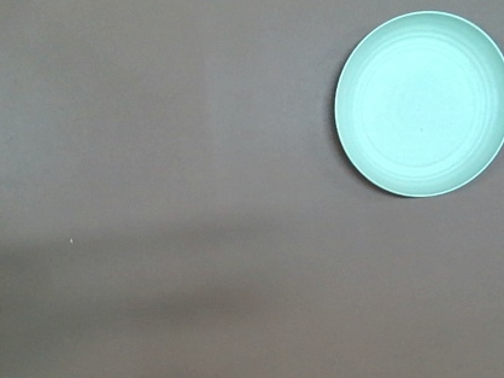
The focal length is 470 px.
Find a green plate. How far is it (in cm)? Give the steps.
Position in the image: (423, 98)
Edge pixels: (423, 12), (423, 196)
Size in the image = 196 − 12 = 184 px
True size ≈ 22.8 cm
Depth = focal length × true size ÷ size in the image = 470 × 22.8 ÷ 184 = 58.2 cm
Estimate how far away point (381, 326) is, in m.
0.661
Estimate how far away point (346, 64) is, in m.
0.581
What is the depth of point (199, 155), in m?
0.619
